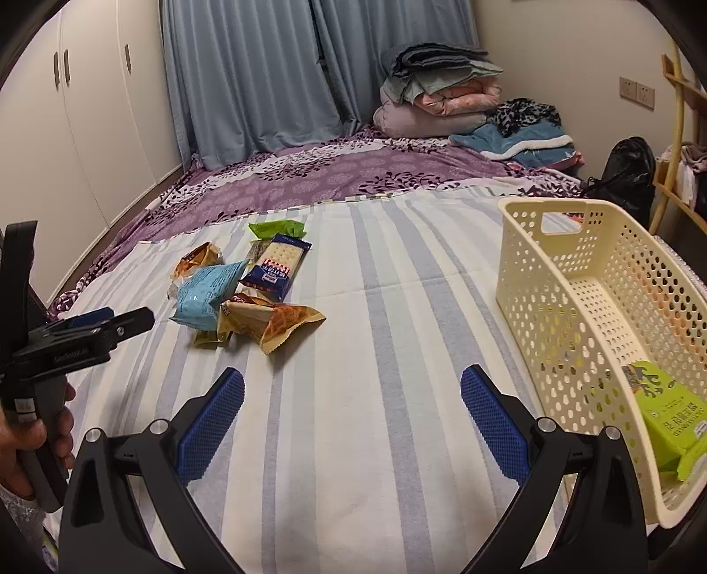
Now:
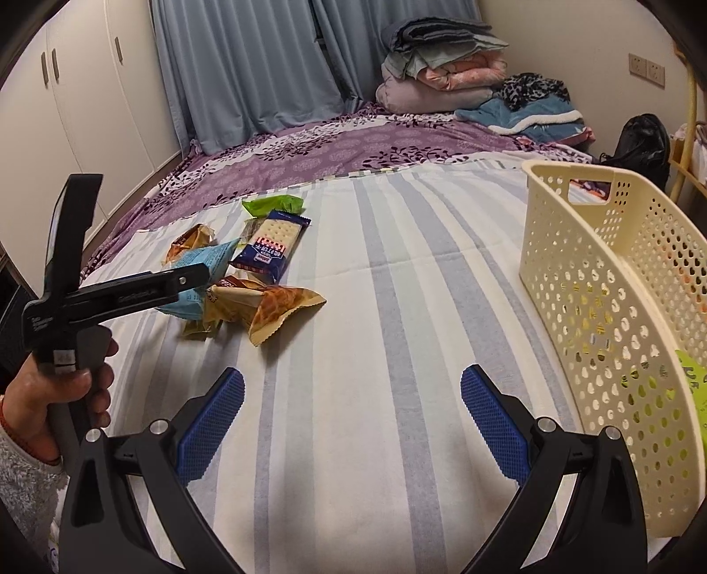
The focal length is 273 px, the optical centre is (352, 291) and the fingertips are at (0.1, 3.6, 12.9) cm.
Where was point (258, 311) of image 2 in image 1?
[269, 325]
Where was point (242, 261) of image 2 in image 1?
[251, 280]
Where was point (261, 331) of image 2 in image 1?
[271, 342]
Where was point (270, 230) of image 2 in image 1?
[276, 252]
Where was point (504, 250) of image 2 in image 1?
[484, 276]
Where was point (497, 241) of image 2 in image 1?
[478, 268]
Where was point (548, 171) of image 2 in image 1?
[522, 207]
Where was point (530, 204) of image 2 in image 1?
[504, 237]
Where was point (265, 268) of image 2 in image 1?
[272, 287]
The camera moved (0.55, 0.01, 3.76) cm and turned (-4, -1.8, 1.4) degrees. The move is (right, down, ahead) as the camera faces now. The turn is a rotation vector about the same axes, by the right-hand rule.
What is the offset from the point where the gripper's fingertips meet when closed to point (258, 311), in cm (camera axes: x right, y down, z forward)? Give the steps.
Match in image 1: (269, 325)
Lens distortion: small
With the camera's turn undone = (269, 325) rotated by (4, 1.8, -1.4) degrees = (279, 307)
Shift in x = 279 − 258 = 21 px
Pixels from centre = 279 − 352 = -73 px
Depth = (focal length × move right − pixels from centre × move ahead) / shift = (273 × 0.55 − (-73) × 3.76) / 21 = (150.15 − (-274.48)) / 21 = 424.63 / 21 = 20.2 cm
Right of the camera ≈ -7.3 cm
Down from the camera ≈ 1.6 cm
From the fingertips = (right, down, depth) − fingertips = (-7.3, 1.6, 20.2) − (0.1, 3.6, 12.9) = (-7.4, -2.0, 7.3) cm
Is that point where the fingertips would close? no
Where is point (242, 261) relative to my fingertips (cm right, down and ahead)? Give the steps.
Match in image 1: (251, 280)
Lens distortion: small
With the camera's turn undone = (251, 280) rotated by (4, 1.8, -1.4) degrees = (260, 263)
Shift in x = 260 − 242 = 18 px
Pixels from centre = 260 − 352 = -92 px
Depth = (focal length × move right − pixels from centre × move ahead) / shift = (273 × 0.55 − (-92) × 3.76) / 18 = (150.15 − (-345.92)) / 18 = 496.07 / 18 = 27.6 cm
Right of the camera ≈ -11.9 cm
Down from the camera ≈ -3.2 cm
From the fingertips = (right, down, depth) − fingertips = (-11.9, -3.2, 27.6) − (0.1, 3.6, 12.9) = (-12.0, -6.8, 14.7) cm
Is that point where the fingertips would close? no
